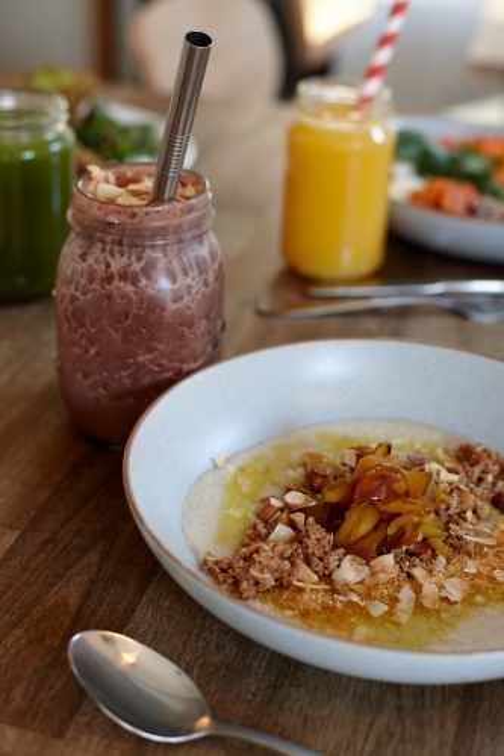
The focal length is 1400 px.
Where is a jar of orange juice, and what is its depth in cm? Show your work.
Position in the image: (336, 182)
Edges: (332, 278), (341, 85)
Apparent size = sqrt((341 - 332)^2 + (278 - 85)^2) = 193 px
Real size: about 12.2 cm
Distance = focal length * real size / apparent size = 1400 * 12.2 / 193 = 88.5 cm
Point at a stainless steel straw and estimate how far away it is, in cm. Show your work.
Position in the image: (180, 114)
Edges: (161, 201), (200, 32)
Apparent size = sqrt((200 - 161)^2 + (201 - 32)^2) = 173 px
Real size: about 8.0 cm
Distance = focal length * real size / apparent size = 1400 * 8.0 / 173 = 64.7 cm
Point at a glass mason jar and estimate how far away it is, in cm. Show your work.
Position in the image: (133, 303)
Edges: (103, 439), (152, 167)
Apparent size = sqrt((152 - 103)^2 + (439 - 167)^2) = 276 px
Real size: about 13.6 cm
Distance = focal length * real size / apparent size = 1400 * 13.6 / 276 = 69.0 cm
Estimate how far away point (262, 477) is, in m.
0.681
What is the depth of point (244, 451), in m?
0.698
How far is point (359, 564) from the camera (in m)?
0.622
